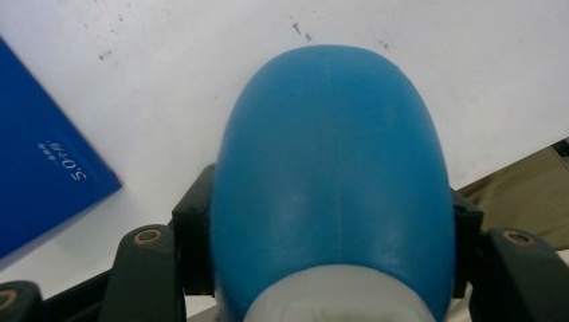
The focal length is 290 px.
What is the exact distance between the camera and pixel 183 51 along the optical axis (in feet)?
0.673

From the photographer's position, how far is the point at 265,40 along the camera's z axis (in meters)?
0.200

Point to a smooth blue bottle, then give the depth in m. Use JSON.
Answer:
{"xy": [332, 181], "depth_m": 0.068}

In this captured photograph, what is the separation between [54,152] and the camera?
199 mm

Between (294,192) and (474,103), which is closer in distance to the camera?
(294,192)

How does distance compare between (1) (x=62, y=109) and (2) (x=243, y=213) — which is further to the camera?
(1) (x=62, y=109)

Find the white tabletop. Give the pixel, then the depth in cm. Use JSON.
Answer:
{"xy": [201, 81], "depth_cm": 21.1}

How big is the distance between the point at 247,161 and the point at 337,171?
2.2 centimetres

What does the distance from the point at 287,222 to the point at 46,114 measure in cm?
23.0

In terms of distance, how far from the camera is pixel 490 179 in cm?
31.2

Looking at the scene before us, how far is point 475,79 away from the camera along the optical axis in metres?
0.197

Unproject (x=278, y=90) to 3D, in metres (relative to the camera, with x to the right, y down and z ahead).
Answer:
(-0.002, -0.019, 0.080)

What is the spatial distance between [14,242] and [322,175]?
7.15 inches

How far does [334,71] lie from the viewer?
82 mm

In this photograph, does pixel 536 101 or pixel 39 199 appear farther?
pixel 536 101

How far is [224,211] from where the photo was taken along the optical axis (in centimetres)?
7.2

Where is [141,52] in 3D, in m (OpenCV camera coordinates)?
(-0.103, -0.078, 0.207)

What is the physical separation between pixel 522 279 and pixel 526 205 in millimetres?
329

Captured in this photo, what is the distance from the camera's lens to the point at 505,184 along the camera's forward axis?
309 mm
